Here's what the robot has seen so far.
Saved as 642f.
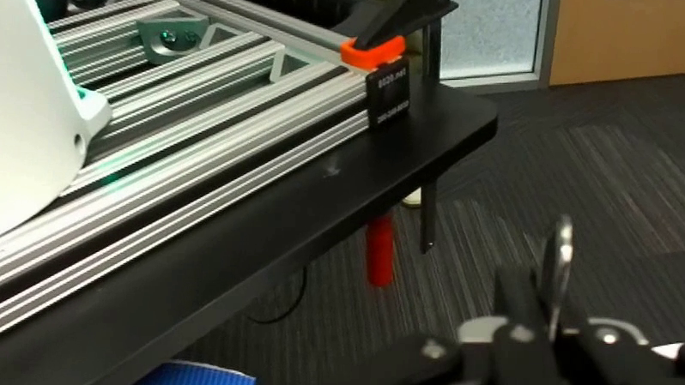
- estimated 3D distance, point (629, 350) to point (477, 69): 2284 mm
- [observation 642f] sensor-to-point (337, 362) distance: 1328 mm
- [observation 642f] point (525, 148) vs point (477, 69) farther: Point (477, 69)
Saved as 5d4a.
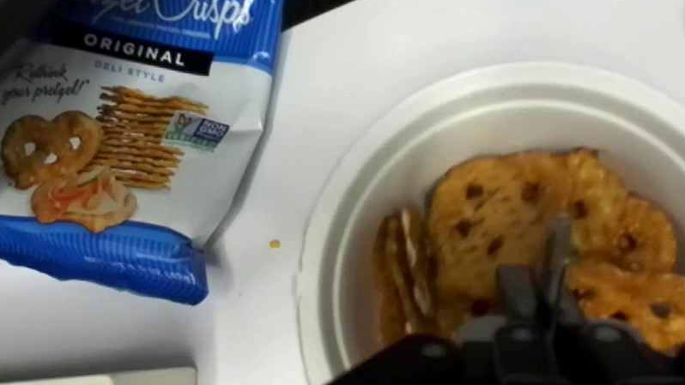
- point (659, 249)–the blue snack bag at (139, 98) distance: 228 mm
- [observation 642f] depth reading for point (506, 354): 115 mm
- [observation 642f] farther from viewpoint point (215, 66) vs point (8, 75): Point (215, 66)
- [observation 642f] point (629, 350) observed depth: 116 mm
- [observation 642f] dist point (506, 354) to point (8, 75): 258 mm
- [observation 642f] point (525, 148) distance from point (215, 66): 1645 mm
